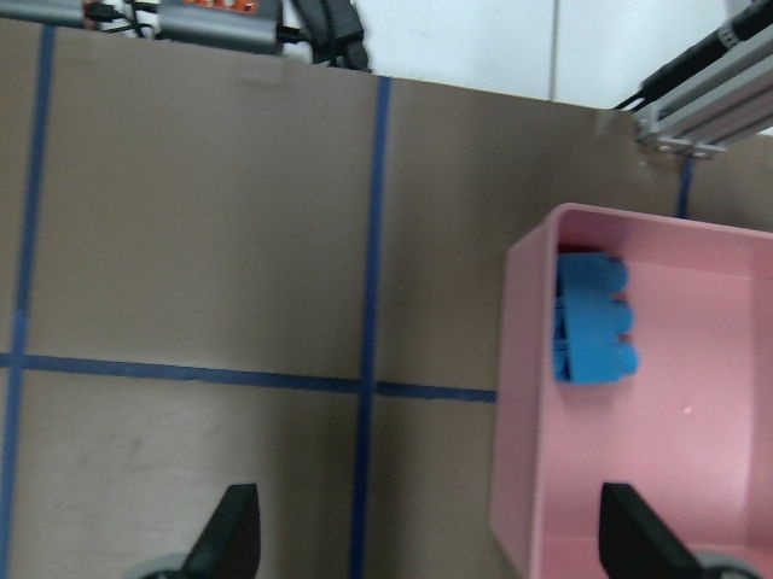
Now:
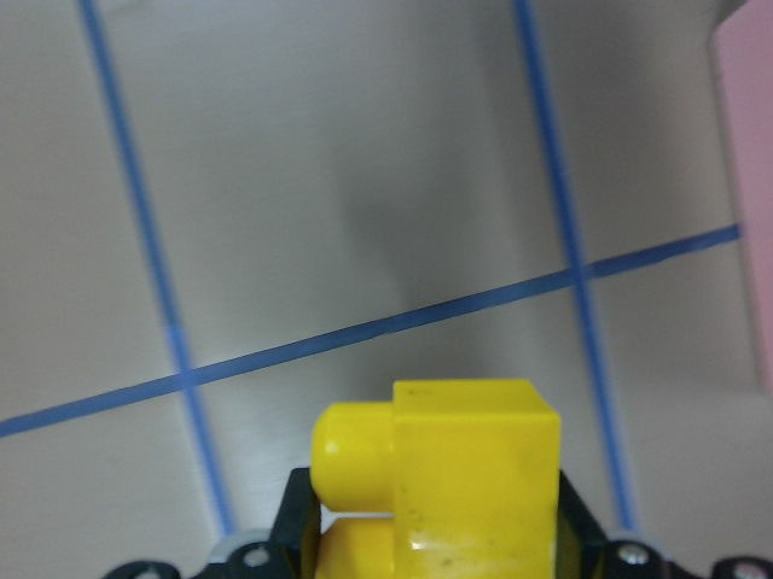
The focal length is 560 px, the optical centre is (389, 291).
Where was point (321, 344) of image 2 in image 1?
[143, 371]
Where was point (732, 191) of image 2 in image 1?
[499, 364]
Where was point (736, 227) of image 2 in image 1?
[493, 393]
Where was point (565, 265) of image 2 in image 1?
[358, 377]
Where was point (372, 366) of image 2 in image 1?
[178, 403]
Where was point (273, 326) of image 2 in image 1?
[109, 342]
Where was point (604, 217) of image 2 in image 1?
[400, 350]
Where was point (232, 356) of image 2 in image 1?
[64, 355]
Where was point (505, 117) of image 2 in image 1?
[352, 250]
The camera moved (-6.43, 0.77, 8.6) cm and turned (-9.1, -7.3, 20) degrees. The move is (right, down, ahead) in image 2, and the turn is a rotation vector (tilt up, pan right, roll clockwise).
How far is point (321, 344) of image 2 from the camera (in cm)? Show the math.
Match in image 1: (143, 371)
Lens distortion: small
Without the rotation = (143, 371) rotated by (9.1, 7.3, -20) degrees = (251, 344)
Disparity in x = 251 - 321 = -70 px
Pixels from centre = 251 - 389 = -138 px
Depth = (focal length × move right - pixels from centre × move ahead) / disparity = (560 × (-6.43) - (-138) × 8.6) / (-70) = (-3600.8 - (-1186.8)) / (-70) = -2414 / (-70) = 34.5 cm
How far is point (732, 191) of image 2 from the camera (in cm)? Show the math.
Match in image 1: (499, 364)
Lens distortion: small
Without the rotation = (499, 364) rotated by (9.1, 7.3, -20) degrees = (577, 221)
Disparity in x = 577 - 732 = -155 px
Pixels from centre = 577 - 389 = 188 px
Depth = (focal length × move right - pixels from centre × move ahead) / disparity = (560 × (-6.43) - 188 × 8.6) / (-155) = (-3600.8 - 1616.8) / (-155) = -5217.6 / (-155) = 33.7 cm
